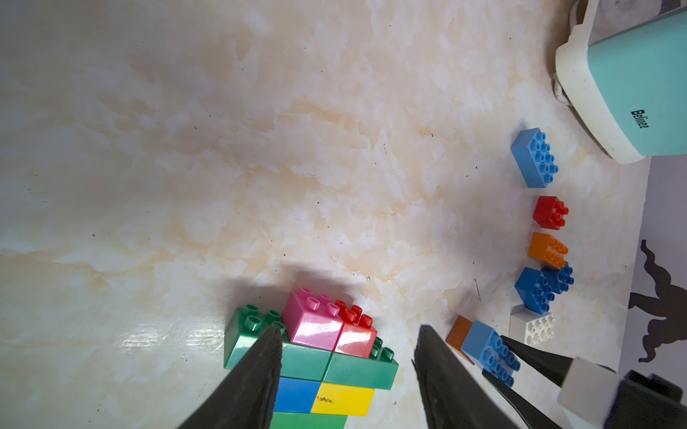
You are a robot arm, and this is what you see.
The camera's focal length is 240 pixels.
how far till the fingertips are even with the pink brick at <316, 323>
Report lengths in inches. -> 1.7
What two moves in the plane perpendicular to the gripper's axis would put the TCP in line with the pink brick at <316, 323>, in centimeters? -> 1.9 to the left / 4.3 down
